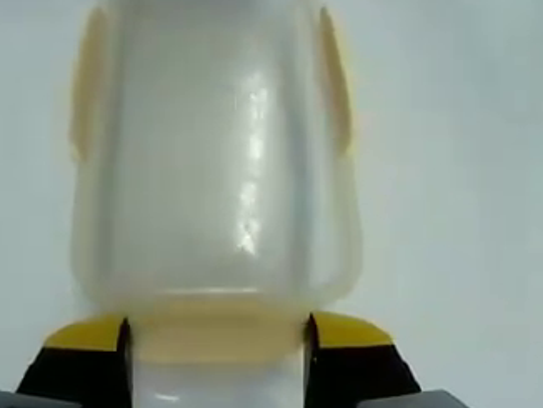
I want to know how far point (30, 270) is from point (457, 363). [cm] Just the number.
26.4
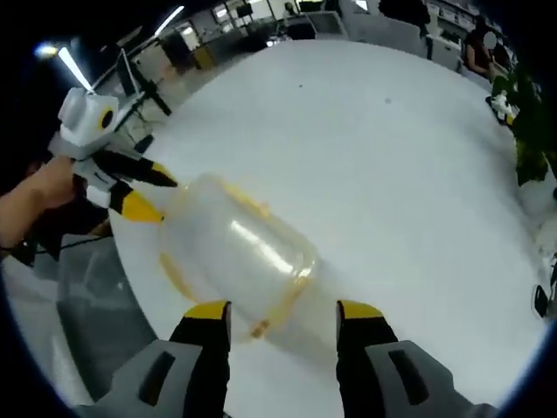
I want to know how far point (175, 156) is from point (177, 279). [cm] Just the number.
29.4
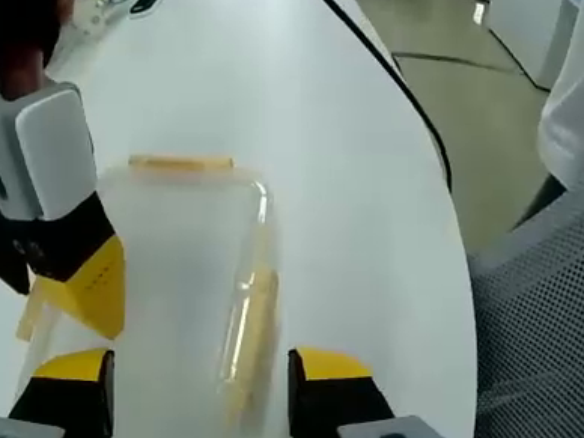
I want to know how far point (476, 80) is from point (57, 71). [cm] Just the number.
205.7
